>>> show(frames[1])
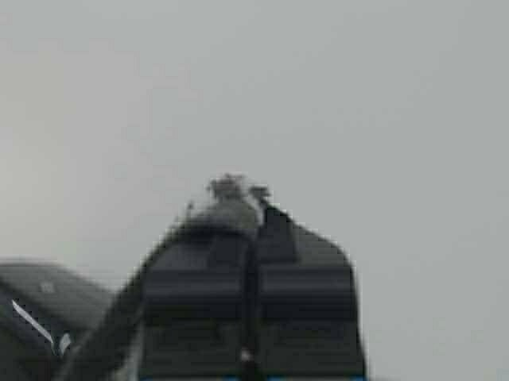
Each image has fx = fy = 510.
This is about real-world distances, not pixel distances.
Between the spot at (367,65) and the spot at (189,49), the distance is 8.9 inches.
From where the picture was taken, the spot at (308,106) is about 22.2 inches away.
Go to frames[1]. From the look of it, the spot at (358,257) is 20.5 inches from the camera.
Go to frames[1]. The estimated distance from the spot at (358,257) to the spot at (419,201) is 3.3 inches.
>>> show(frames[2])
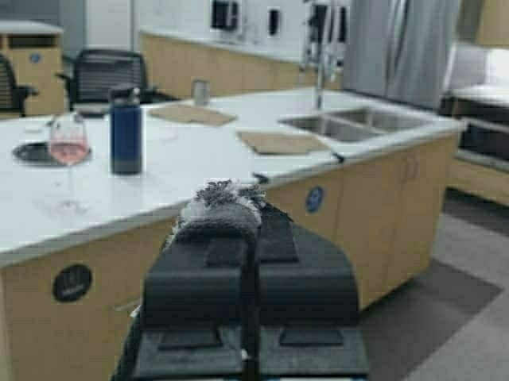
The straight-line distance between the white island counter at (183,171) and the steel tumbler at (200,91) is 32.7 inches.
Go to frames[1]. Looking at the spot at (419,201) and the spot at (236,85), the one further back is the spot at (236,85).
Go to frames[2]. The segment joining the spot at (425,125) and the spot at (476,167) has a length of 60.5 inches.
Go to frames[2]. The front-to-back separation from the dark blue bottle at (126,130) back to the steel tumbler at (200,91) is 34.2 inches.
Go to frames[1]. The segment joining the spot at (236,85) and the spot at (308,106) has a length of 3.7 inches.
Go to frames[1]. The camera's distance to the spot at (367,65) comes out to 21.4 inches.
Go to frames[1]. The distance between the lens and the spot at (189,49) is 24.9 inches.
